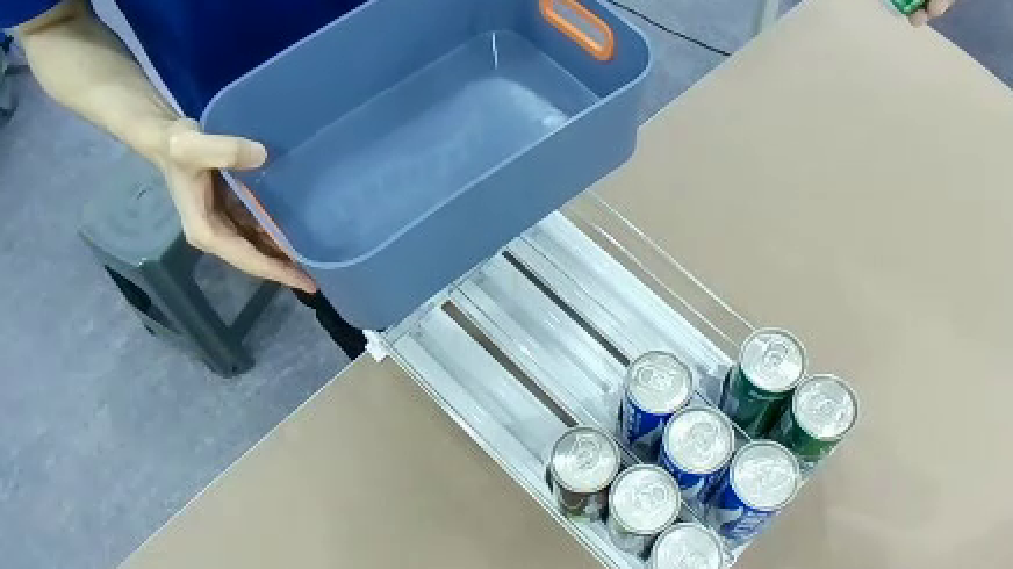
From one end to the other, the blue-grey plastic bin at column 430, row 138 is roughly 29.5 cm.
In this image, the depth of the blue-grey plastic bin at column 430, row 138 is roughly 63.5 cm.
